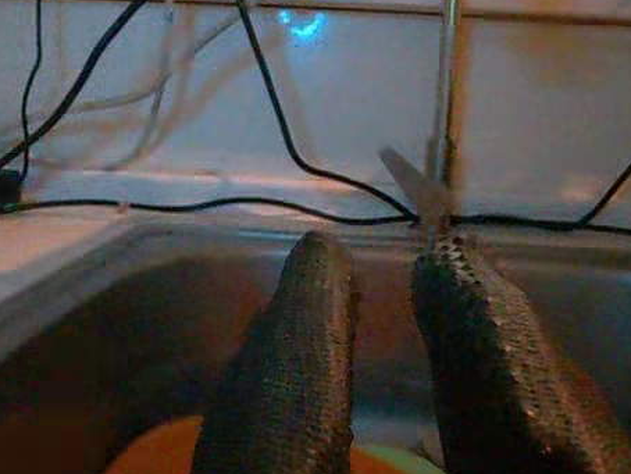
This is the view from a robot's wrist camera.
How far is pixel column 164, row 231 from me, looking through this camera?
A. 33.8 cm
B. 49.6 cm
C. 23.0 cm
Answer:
B. 49.6 cm
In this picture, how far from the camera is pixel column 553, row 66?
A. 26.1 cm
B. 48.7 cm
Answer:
B. 48.7 cm
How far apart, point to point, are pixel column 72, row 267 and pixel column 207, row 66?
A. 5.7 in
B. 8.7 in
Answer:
B. 8.7 in
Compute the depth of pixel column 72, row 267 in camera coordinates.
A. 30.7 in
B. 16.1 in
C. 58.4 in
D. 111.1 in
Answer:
B. 16.1 in
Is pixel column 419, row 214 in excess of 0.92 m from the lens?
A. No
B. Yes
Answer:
A. No
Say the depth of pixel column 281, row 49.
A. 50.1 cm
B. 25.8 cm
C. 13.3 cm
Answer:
A. 50.1 cm
